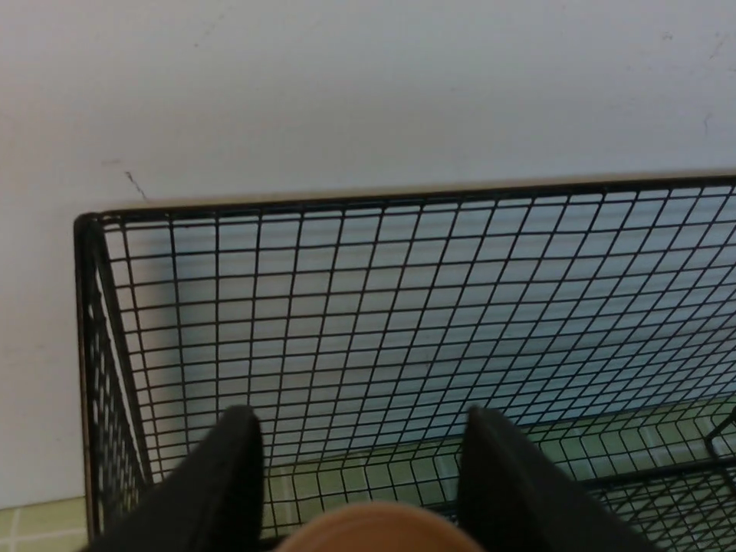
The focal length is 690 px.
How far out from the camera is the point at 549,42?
214 mm

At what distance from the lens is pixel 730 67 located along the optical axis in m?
0.241

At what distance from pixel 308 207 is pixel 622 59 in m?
0.114

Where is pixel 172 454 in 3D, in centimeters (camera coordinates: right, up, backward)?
(-10.5, -9.6, -36.8)

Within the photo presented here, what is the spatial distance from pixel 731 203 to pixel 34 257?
11.20 inches

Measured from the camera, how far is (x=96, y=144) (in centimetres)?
20.5

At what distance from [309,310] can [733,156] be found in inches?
7.22

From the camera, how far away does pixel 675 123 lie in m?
0.257

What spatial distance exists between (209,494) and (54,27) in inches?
5.57

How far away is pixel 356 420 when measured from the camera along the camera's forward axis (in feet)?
1.301

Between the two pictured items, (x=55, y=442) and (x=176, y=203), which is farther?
(x=55, y=442)

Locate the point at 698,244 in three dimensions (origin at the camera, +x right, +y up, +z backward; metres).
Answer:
(0.154, 0.015, -0.329)

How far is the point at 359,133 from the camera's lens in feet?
0.735

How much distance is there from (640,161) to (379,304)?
4.81 inches

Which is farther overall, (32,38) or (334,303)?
(334,303)

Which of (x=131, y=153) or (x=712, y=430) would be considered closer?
(x=131, y=153)

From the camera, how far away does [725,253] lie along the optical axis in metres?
0.345

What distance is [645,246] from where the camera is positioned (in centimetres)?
32.3

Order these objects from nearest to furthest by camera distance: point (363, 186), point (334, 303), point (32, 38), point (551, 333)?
point (32, 38)
point (363, 186)
point (334, 303)
point (551, 333)

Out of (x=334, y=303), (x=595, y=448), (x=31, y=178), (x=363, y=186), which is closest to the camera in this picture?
(x=31, y=178)

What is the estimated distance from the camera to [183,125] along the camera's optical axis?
0.677ft

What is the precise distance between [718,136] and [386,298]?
14.6 cm

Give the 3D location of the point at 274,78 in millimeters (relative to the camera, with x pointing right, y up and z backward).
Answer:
(-27, 57, -201)
